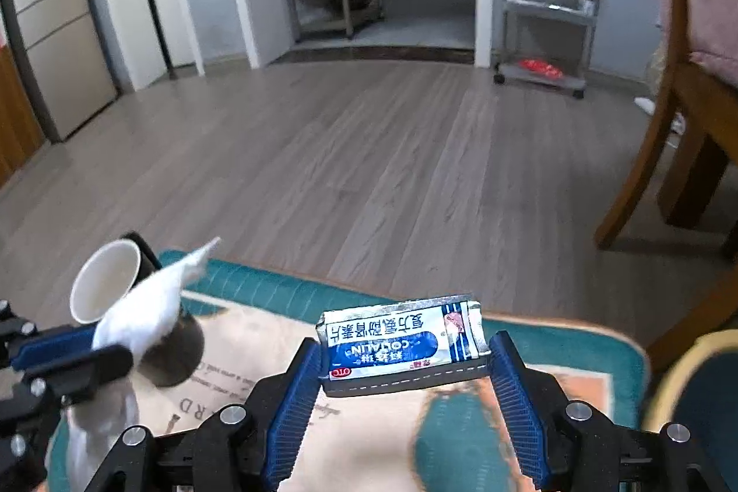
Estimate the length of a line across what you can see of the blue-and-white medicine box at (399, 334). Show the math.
Real size: about 3.0 cm
Edge pixels: (396, 303), (407, 390)
Apparent size = sqrt((407 - 396)^2 + (390 - 303)^2) = 88 px
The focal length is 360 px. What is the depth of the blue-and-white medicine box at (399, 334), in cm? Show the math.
Depth = focal length * real size / apparent size = 360 * 3.0 / 88 = 12.3 cm
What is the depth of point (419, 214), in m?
0.734
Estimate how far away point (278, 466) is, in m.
0.068
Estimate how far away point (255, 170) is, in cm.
88.3
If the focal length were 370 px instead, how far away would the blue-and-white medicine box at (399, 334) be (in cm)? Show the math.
Depth = focal length * real size / apparent size = 370 * 3.0 / 88 = 12.6 cm
